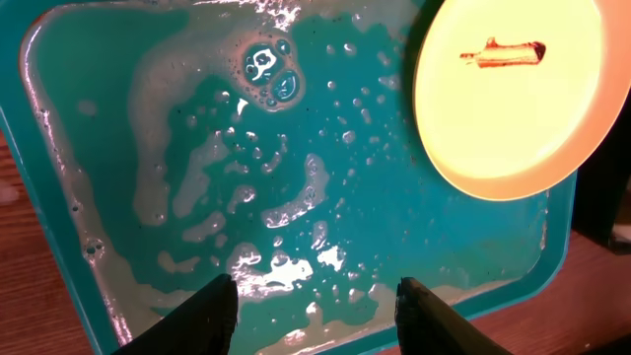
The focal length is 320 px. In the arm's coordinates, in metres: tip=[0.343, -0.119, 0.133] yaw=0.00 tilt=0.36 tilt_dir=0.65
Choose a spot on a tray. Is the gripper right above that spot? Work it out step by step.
Tray: pixel (340, 215)
Where the gripper would land: (258, 179)
Error right in the image ≈ 0.062 m
Error up in the image ≈ -0.033 m
Image right, in the arm's axes = (cos(yaw), sin(yaw)) = (cos(0.00), sin(0.00)) = (1.000, 0.000)
Image up, in the arm's axes = (-sin(yaw), cos(yaw)) = (0.000, 1.000)
Move = error right · image right + error up · image up = 0.062 · (1.000, 0.000) + (-0.033) · (0.000, 1.000) = (0.062, -0.033) m
New position = tip + move = (0.343, -0.119) + (0.062, -0.033) = (0.405, -0.152) m
Length of the move = √(0.062² + (-0.033)²) = 0.070 m
Lined up (within 0.02 m)? 0.070 ≥ 0.02, so no
